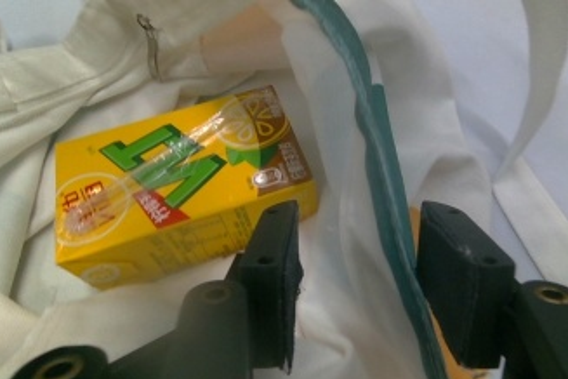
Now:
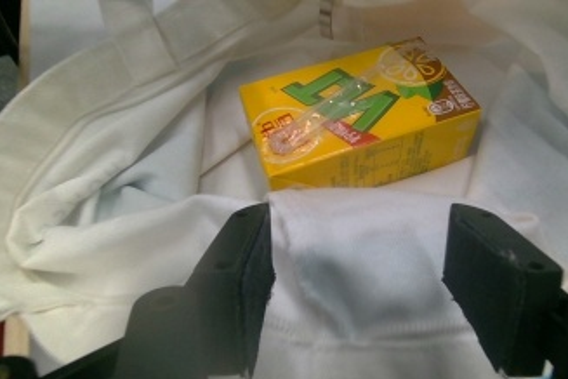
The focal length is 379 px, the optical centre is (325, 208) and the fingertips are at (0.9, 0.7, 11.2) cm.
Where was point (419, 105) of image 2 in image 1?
[244, 174]
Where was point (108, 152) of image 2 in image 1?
out of view
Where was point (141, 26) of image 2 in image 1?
out of view
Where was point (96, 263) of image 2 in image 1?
out of view
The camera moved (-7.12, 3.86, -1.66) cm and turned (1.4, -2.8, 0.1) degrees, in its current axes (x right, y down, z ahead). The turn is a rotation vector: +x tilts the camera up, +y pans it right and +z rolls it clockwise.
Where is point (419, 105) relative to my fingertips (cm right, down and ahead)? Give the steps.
In image 1: (244, 174)
Lens distortion: small
Without the rotation = (244, 174) rotated by (-1.4, 2.8, -0.1) degrees = (263, 184)
Disparity in x = 263 - 419 = -156 px
Pixels from centre = 263 - 325 = -62 px
Depth = (focal length * move right - pixels from centre * move ahead) / disparity = (379 * (-7.12) - (-62) * (-1.66)) / (-156) = (-2698.48 - 102.92) / (-156) = -2801.4 / (-156) = 18.0 cm
Right of the camera = (x - centre x) * depth / focal length = (419 - 325) * 18.0 / 379 = 4.5 cm
Down from the camera = (y - centre y) * depth / focal length = (105 - 208) * 18.0 / 379 = -4.9 cm
Offset = (right, down, depth) - fingertips = (4.5, -4.9, 18.0) - (0.9, 0.7, 11.2) = (3.6, -5.6, 6.8) cm
If I closed now, would that point be between the fingertips? no
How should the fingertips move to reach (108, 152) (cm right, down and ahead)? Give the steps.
In image 1: out of view, so can't triangulate
Depth by eye ~ 20.1 cm
Right of the camera = (x - centre x) * depth / focal length = (108 - 325) * 20.1 / 379 = -11.5 cm
Down from the camera = (y - centre y) * depth / focal length = (152 - 208) * 20.1 / 379 = -3.0 cm
Offset = (right, down, depth) - fingertips = (-11.5, -3.0, 20.1) - (0.9, 0.7, 11.2) = (-12.4, -3.7, 8.9) cm
If I closed now, would that point be between the fingertips? no
